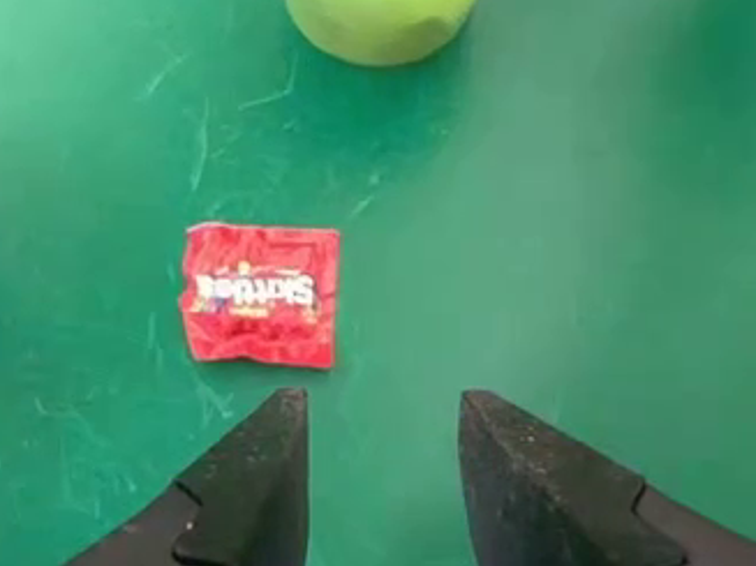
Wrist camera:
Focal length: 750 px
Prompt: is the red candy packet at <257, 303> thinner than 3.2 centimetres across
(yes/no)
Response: No

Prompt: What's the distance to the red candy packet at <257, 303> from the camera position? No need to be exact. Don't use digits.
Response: Thirty-eight centimetres

